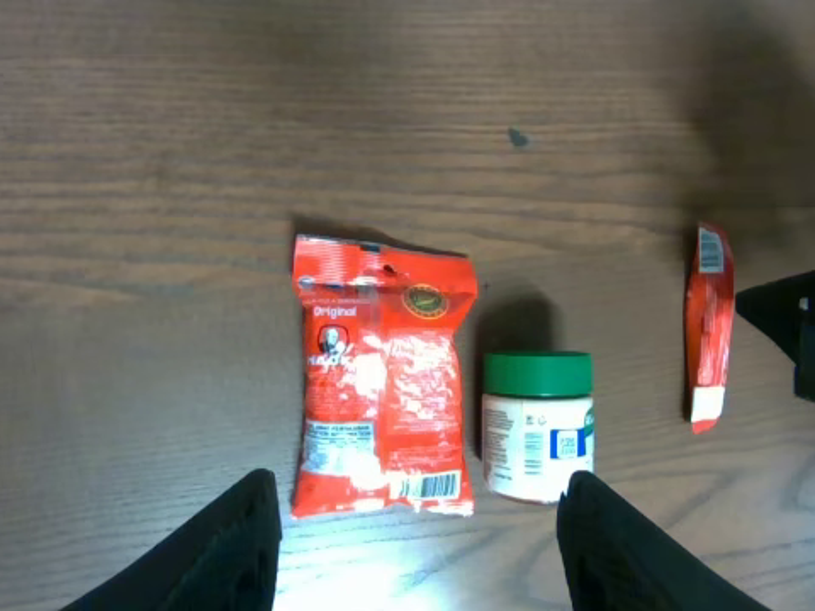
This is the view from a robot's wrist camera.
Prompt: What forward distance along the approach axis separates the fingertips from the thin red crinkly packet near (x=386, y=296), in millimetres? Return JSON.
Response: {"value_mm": 226}

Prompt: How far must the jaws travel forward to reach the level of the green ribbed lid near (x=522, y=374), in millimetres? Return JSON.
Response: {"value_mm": 197}

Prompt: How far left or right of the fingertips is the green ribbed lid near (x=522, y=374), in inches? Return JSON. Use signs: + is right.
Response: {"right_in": 2.4}

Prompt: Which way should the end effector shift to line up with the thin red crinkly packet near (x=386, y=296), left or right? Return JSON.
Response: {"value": "left"}

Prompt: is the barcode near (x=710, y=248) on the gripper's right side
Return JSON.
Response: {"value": true}

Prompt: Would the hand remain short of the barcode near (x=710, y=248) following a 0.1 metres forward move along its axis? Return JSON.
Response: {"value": true}

